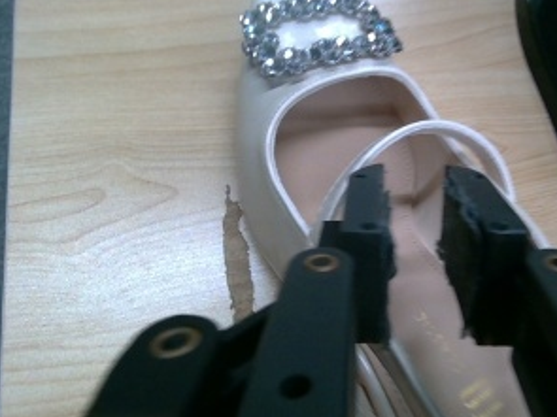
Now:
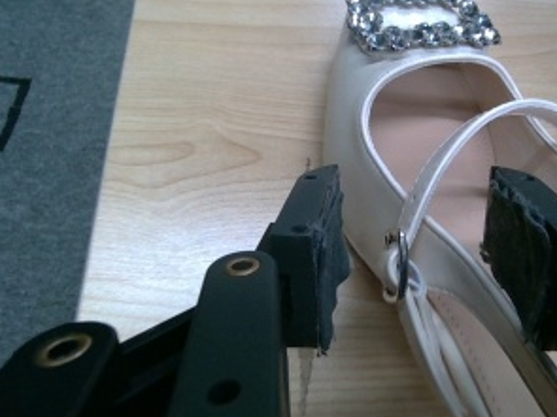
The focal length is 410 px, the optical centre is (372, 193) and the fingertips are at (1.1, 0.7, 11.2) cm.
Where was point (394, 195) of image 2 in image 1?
[294, 226]
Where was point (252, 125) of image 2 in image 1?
[163, 159]
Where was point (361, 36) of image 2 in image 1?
[258, 61]
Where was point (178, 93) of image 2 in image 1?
[78, 135]
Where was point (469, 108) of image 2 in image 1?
[386, 113]
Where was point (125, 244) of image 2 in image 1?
[42, 307]
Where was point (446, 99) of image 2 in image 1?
[361, 105]
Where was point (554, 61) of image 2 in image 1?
[472, 46]
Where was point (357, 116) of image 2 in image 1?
[262, 146]
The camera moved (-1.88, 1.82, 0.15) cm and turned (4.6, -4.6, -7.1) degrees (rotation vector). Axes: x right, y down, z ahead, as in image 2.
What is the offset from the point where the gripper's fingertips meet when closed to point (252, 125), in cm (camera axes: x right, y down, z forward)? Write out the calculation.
Match in image 1: (163, 159)
Lens distortion: small
With the camera's turn undone = (163, 159) rotated by (-4.6, 4.6, 7.1) degrees = (207, 170)
Disparity in x = 207 - 252 = -45 px
Pixels from centre = 207 - 372 = -165 px
Depth = (focal length · move right - pixels from centre · move ahead) / disparity = (410 · (-1.88) - (-165) · 0.15) / (-45) = (-770.8 - (-24.75)) / (-45) = -746.05 / (-45) = 16.6 cm
Right of the camera = (x - centre x) · depth / focal length = (252 - 372) · 16.6 / 410 = -4.9 cm
Down from the camera = (y - centre y) · depth / focal length = (125 - 193) · 16.6 / 410 = -2.8 cm
From the fingertips = (right, down, depth) - fingertips = (-4.9, -2.8, 16.6) - (1.1, 0.7, 11.2) = (-6.0, -3.5, 5.4) cm
Between the fingers? no
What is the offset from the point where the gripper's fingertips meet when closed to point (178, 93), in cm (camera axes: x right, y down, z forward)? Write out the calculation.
Match in image 1: (78, 135)
Lens distortion: small
With the camera's turn undone = (78, 135) rotated by (-4.6, 4.6, 7.1) degrees = (135, 139)
Disparity in y = 139 - 93 = 46 px
Pixels from centre = 139 - 193 = -54 px
Depth = (focal length · move down - pixels from centre · move ahead) / disparity = (410 · 1.82 - (-54) · 0.15) / 46 = (746.2 - (-8.1)) / 46 = 754.3 / 46 = 16.4 cm
Right of the camera = (x - centre x) · depth / focal length = (178 - 372) · 16.4 / 410 = -7.8 cm
Down from the camera = (y - centre y) · depth / focal length = (93 - 193) · 16.4 / 410 = -4.0 cm
From the fingertips = (right, down, depth) - fingertips = (-7.8, -4.0, 16.4) - (1.1, 0.7, 11.2) = (-8.9, -4.7, 5.2) cm
Between the fingers? no
